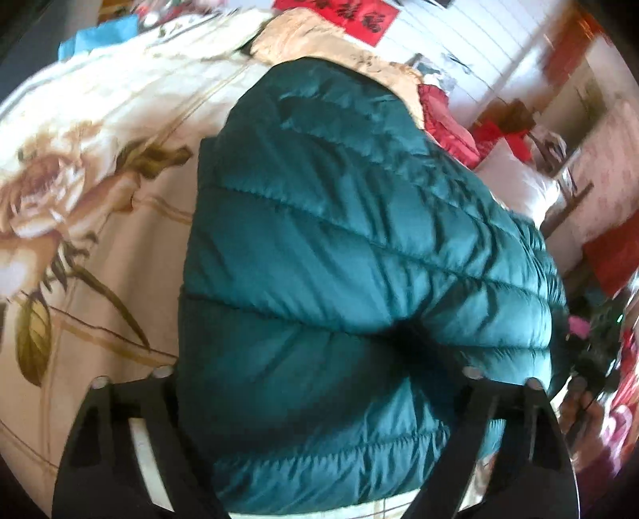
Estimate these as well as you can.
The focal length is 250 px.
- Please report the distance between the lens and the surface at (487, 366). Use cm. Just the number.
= 9.4
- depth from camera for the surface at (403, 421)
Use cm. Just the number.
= 7.6
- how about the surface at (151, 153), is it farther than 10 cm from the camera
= yep
